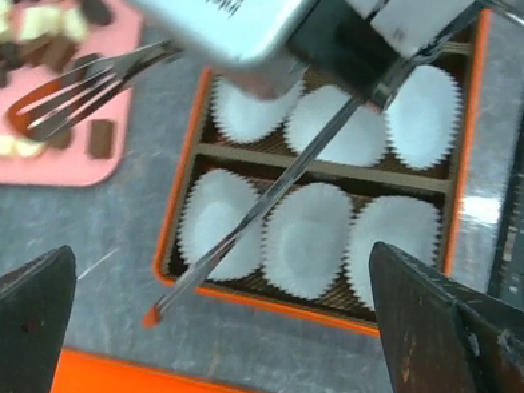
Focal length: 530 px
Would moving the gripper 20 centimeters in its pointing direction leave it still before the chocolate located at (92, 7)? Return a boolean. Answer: True
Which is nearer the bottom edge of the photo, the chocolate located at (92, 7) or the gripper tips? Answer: The gripper tips
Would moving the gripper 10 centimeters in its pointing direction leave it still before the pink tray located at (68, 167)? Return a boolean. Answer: True
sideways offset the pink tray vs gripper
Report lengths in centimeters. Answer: 14.5 left
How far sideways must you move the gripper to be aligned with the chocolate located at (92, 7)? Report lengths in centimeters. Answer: 12.7 left
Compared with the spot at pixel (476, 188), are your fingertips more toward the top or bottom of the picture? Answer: Bottom
